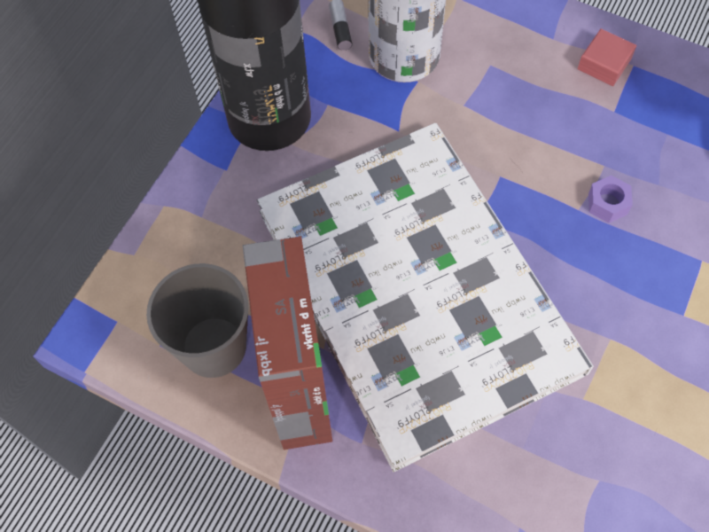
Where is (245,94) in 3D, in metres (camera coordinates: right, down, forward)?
(-0.087, -0.138, 0.735)

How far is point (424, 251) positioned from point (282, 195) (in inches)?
5.05

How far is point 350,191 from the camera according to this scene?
765 millimetres

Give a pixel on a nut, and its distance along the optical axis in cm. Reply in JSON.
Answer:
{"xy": [613, 190], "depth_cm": 77.5}

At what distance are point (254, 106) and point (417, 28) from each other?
15.3 cm

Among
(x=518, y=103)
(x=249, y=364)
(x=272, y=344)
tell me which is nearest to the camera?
(x=272, y=344)

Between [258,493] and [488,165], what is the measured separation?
3.281ft

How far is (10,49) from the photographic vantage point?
98.2 cm

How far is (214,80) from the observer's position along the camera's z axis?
6.622 ft

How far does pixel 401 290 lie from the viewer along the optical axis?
72.5 centimetres

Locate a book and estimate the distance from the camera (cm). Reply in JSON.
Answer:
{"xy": [423, 295], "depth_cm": 72.2}

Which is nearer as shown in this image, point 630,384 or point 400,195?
point 630,384

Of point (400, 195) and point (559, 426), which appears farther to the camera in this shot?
point (400, 195)

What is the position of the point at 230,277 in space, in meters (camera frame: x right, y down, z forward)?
(-0.091, 0.008, 0.670)

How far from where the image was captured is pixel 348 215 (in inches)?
29.73

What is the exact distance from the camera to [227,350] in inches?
25.86

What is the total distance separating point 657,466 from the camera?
680 millimetres

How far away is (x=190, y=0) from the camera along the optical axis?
2120mm

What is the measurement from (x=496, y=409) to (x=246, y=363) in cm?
19.7
